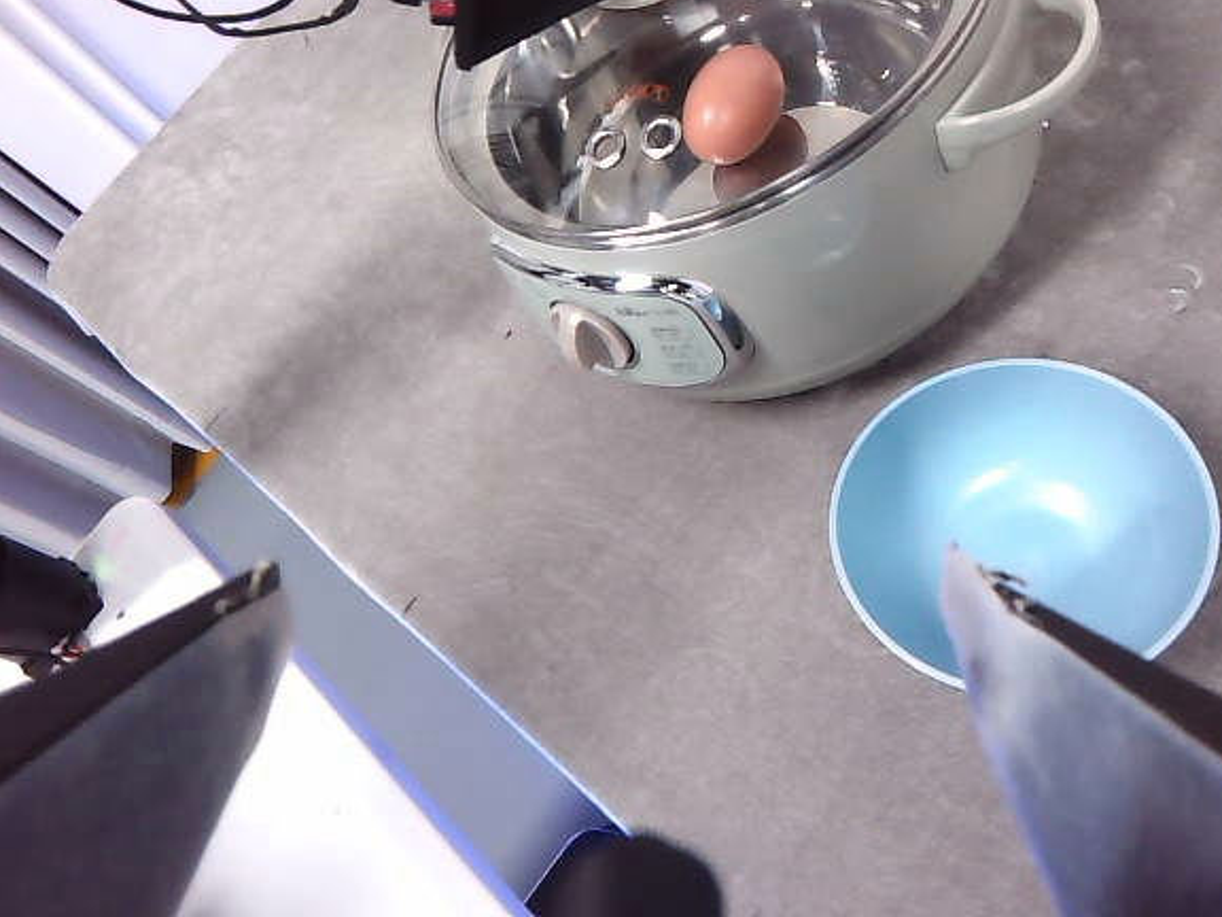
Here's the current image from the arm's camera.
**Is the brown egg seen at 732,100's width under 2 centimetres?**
No

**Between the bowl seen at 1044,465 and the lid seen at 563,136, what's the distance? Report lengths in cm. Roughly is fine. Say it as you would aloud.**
Twenty-seven centimetres

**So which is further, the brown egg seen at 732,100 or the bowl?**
The brown egg

